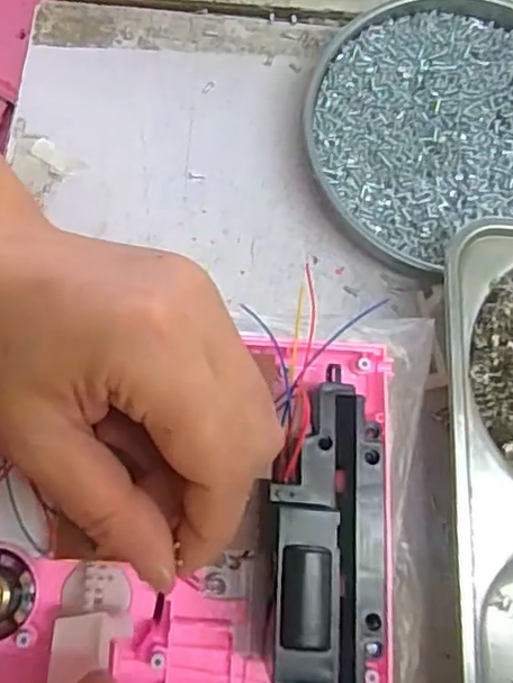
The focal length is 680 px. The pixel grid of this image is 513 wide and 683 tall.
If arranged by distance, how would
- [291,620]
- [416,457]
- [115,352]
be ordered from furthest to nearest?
[416,457]
[291,620]
[115,352]

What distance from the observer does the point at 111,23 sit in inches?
12.68

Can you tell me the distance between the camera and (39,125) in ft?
1.014

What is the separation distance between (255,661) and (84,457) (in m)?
0.103

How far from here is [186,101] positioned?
1.040ft

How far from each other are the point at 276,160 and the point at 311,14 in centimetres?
8.1

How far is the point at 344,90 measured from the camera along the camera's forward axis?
1.000ft

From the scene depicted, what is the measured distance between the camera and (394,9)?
307 millimetres

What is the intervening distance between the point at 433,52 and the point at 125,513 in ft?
0.816

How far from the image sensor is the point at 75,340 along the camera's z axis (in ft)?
0.586

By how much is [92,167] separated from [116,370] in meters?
0.163

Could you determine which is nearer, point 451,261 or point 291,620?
point 291,620

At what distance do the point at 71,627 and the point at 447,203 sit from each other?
22.0 cm

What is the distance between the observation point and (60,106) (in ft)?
1.026

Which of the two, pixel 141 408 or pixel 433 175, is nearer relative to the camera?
pixel 141 408

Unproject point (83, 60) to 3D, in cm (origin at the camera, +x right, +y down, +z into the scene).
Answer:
(-8.5, -13.9, 31.9)

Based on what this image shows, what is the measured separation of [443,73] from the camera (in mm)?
312

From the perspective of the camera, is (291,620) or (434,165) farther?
(434,165)

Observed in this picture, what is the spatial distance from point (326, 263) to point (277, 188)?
0.137ft

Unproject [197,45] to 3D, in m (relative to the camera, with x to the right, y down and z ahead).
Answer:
(-0.029, -0.147, 0.323)

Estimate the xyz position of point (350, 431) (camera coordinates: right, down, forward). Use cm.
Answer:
(3.2, 3.0, 24.1)

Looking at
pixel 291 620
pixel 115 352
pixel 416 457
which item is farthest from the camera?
pixel 416 457

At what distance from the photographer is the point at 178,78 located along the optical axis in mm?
319
